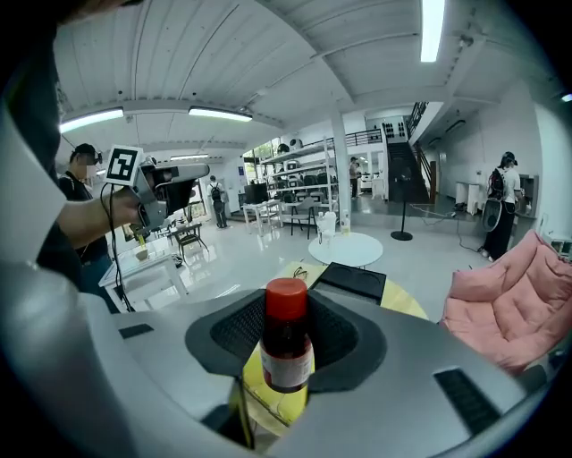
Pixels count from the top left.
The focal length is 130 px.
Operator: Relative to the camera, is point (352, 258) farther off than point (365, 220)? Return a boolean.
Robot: false
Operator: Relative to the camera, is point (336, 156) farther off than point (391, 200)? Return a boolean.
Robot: false
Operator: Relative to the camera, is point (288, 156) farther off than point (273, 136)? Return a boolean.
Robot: false
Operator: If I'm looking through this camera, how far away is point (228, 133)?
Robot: 3.48 m
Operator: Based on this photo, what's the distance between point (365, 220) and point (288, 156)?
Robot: 2.51 m
